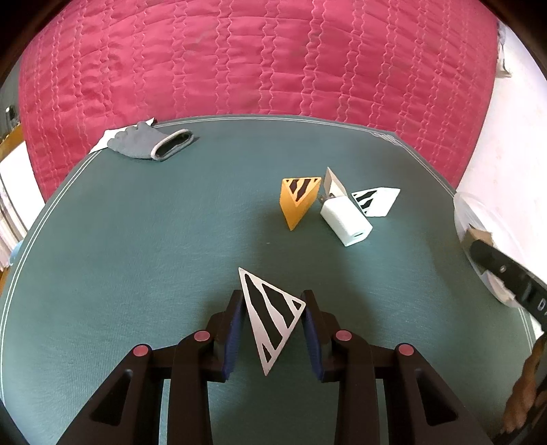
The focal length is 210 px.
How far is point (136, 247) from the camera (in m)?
0.160
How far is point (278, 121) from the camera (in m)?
0.391
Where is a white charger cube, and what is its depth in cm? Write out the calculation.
Pixel: (344, 218)
Endpoints: (329, 198), (361, 240)
Apparent size = √((361 − 329)² + (240 − 198)²) = 53 px
Physical size ≈ 4.8 cm
Distance from the camera = focal length × physical size ÷ apparent size = 210 × 4.8 ÷ 53 = 19.0 cm
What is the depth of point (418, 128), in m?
0.466
